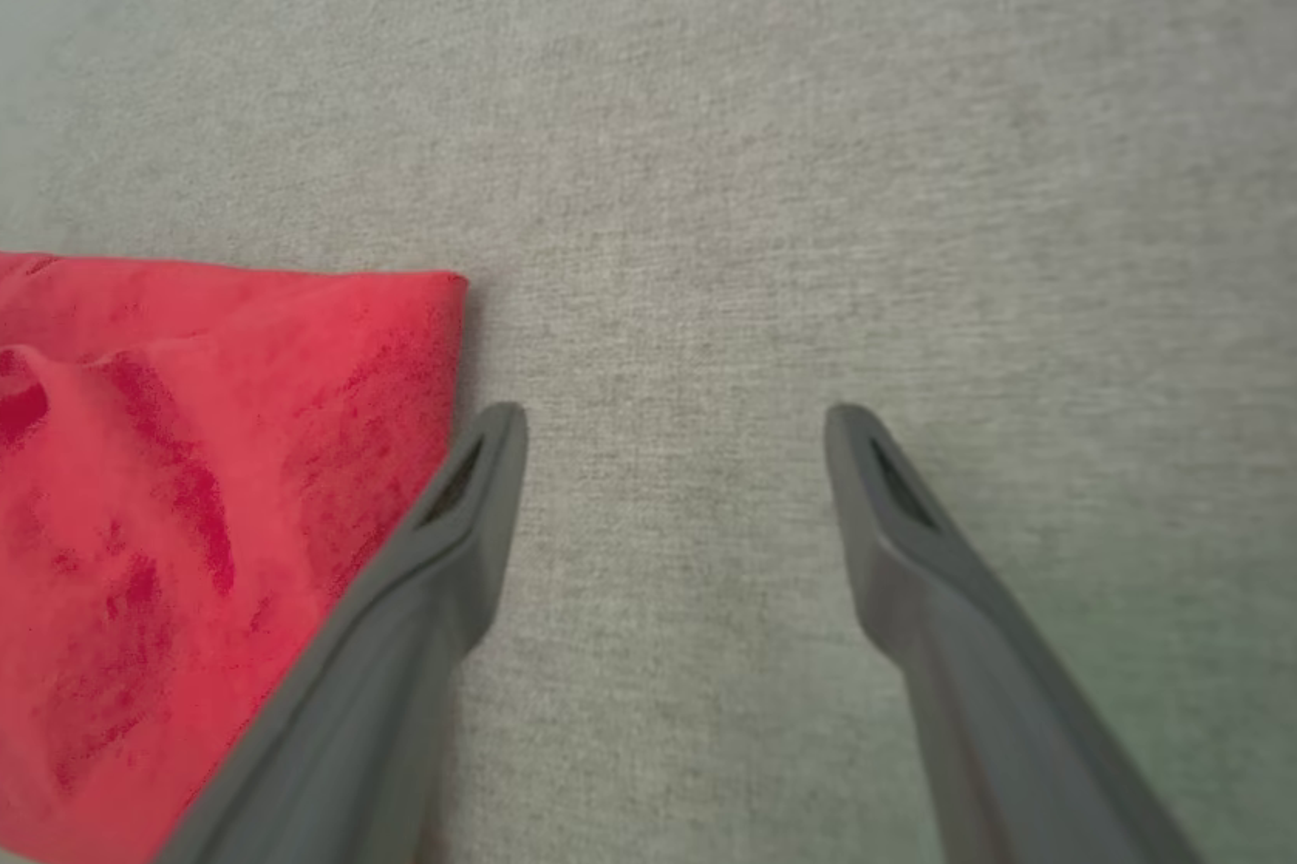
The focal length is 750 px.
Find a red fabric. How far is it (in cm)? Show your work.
Location: (40, 538)
Endpoints: (34, 859), (76, 260)
Apparent size = sqrt((76 - 34)^2 + (859 - 260)^2) = 600 px
Physical size ≈ 15.2 cm
Depth = focal length * physical size / apparent size = 750 * 15.2 / 600 = 19.0 cm
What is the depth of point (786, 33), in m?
0.161
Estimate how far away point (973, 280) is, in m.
0.129
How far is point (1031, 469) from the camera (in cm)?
11.9
